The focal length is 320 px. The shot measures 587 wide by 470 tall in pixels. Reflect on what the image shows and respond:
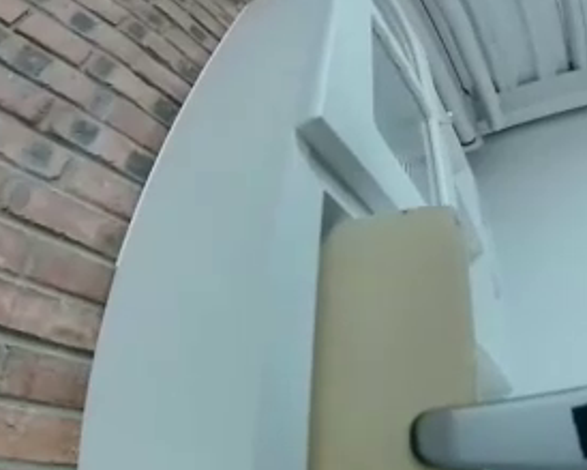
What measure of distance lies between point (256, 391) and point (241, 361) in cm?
1.6

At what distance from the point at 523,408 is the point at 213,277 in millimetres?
153

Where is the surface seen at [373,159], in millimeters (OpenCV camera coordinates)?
(52, -52, 221)

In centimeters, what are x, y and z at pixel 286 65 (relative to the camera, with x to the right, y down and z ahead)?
(-0.8, -13.0, 25.5)

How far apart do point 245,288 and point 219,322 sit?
21 mm

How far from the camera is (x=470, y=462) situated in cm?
8.8

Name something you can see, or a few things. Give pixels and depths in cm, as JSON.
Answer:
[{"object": "book", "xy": [393, 359], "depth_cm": 13.5}]

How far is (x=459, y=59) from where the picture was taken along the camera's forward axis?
1395mm

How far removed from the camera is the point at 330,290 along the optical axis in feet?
0.556

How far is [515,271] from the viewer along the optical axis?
1.170 metres

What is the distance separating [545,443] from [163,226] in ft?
0.918

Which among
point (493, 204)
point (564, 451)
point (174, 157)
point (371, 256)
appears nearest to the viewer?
point (564, 451)

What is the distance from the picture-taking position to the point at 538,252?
1154 millimetres

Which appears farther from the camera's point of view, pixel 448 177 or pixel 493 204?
pixel 493 204

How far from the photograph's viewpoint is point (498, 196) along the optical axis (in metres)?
1.436

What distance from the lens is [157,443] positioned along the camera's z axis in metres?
0.139

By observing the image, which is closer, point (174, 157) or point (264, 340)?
point (264, 340)

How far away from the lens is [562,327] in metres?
0.906
